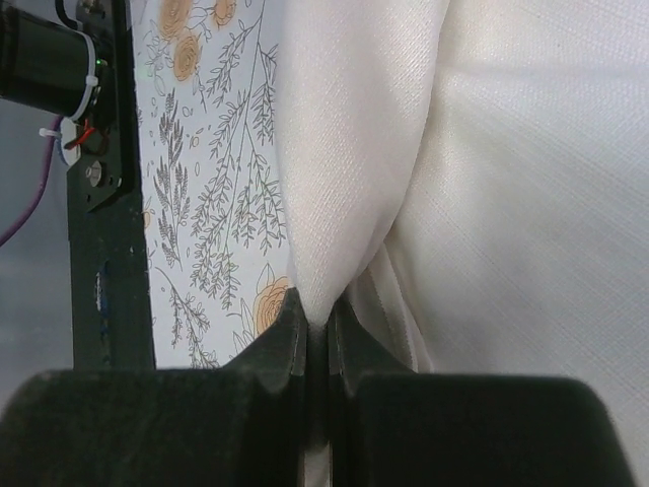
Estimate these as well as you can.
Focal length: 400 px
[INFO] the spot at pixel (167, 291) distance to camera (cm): 23.7
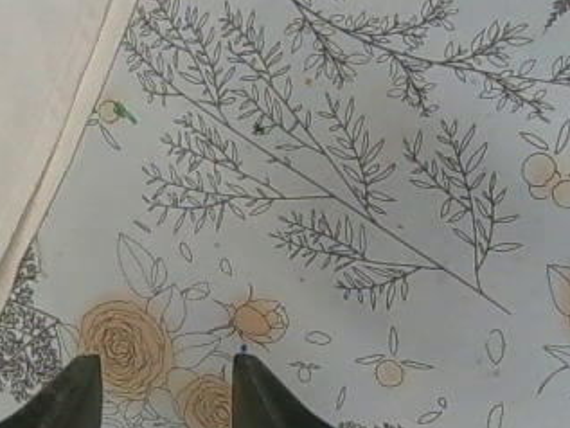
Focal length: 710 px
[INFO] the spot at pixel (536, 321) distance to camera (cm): 22.4
